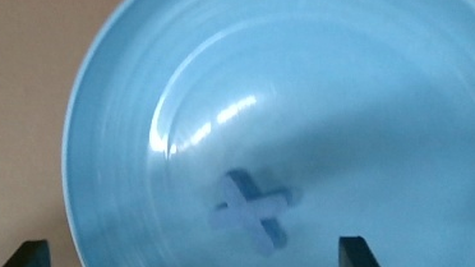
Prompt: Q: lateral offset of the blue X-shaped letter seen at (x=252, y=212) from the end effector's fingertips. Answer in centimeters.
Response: right: 2.1

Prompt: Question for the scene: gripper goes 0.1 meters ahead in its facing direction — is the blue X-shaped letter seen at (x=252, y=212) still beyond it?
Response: Nope.

